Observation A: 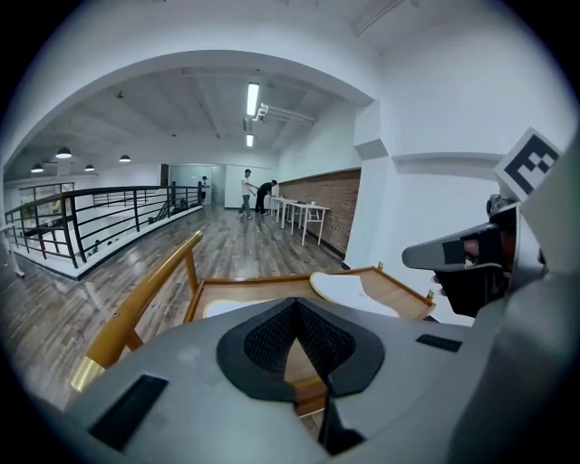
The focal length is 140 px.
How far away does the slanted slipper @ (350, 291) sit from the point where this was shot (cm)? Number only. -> 34
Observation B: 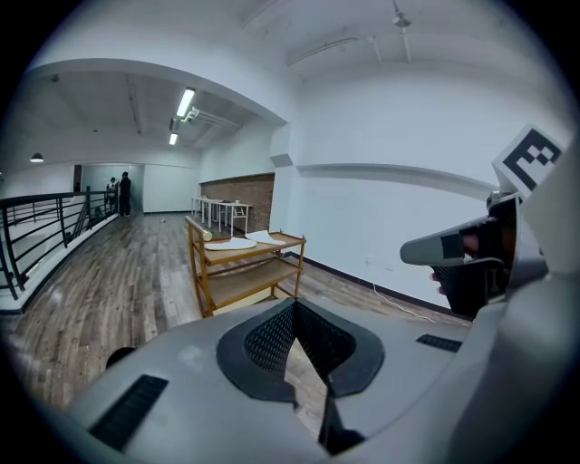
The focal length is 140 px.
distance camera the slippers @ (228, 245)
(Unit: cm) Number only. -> 66
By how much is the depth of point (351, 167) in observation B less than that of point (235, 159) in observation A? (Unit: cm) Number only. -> 350
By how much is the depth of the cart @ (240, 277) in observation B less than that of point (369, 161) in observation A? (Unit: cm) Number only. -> 61
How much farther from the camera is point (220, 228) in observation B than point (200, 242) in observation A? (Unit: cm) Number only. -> 109
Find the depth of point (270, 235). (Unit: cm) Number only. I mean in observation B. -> 101
